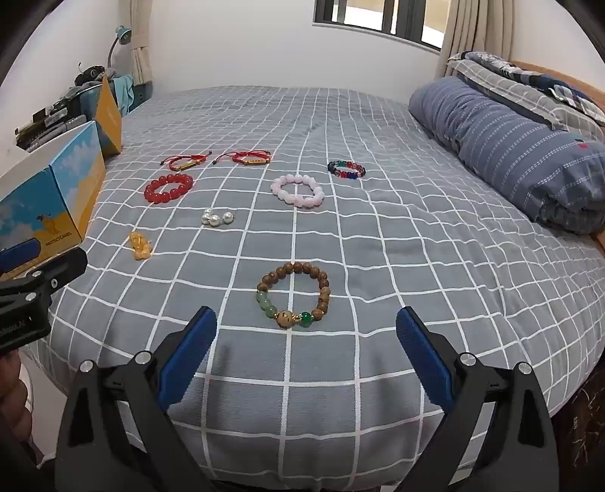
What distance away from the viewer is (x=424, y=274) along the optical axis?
0.214m

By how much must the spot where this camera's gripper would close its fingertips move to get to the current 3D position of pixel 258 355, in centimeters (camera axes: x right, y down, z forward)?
(-3.4, 3.5, 0.9)

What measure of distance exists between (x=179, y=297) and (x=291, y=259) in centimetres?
10.5

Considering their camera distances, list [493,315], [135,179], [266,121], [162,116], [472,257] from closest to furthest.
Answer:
[493,315] → [472,257] → [135,179] → [266,121] → [162,116]

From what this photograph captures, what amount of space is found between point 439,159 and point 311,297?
592 millimetres

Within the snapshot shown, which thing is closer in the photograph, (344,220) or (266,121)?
(344,220)

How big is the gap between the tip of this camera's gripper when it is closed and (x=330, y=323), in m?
0.043

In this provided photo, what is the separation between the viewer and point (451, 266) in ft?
0.730

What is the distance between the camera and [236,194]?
27.8 centimetres

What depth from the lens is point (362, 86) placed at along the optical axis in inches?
39.06

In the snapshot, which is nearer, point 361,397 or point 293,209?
point 361,397

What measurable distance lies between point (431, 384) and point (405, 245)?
0.635ft

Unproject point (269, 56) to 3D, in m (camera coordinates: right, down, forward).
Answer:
(-0.205, -0.990, 0.900)

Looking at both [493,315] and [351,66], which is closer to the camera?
[493,315]

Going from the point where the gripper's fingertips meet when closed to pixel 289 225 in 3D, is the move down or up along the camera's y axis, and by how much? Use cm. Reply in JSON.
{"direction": "up", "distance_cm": 5.9}

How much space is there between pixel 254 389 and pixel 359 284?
0.410ft

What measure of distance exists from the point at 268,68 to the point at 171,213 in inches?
44.84

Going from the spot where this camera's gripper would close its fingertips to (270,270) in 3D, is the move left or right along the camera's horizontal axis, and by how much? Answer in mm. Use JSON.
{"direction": "left", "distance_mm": 34}

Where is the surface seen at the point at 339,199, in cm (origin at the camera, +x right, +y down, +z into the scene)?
(4.0, -6.0, 29.5)

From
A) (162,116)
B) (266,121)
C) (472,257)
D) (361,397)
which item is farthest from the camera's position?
(162,116)

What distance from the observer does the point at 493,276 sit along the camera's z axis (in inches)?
8.38

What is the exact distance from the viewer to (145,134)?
0.563 metres

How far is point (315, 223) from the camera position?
252mm

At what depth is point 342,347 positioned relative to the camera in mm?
150

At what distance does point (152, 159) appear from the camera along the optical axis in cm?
37.2

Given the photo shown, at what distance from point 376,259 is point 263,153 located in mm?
300

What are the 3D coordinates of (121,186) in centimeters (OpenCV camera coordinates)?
(-30.9, -9.9, 28.4)
